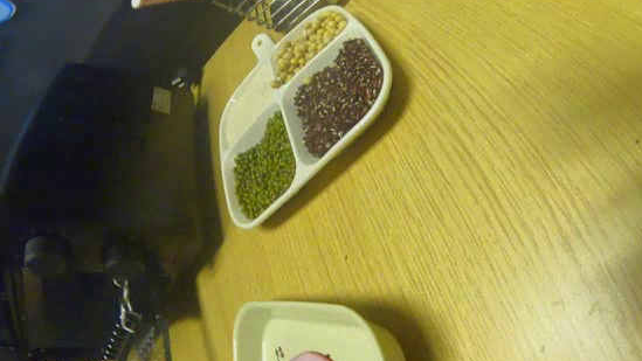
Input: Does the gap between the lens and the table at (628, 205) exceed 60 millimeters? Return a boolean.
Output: true
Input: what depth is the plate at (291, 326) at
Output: It's roughly 199 millimeters from the lens.
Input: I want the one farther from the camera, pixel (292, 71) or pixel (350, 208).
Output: Pixel (292, 71) sits farther back.
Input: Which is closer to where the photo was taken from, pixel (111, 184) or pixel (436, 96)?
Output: Pixel (436, 96) is in front.
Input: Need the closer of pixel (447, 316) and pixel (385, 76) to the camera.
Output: Pretty sure it's pixel (447, 316).
